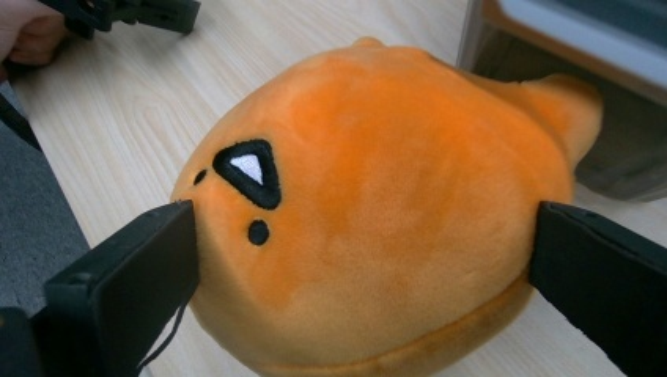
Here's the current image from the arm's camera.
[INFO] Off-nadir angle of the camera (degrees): 22
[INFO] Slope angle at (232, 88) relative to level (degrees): 0
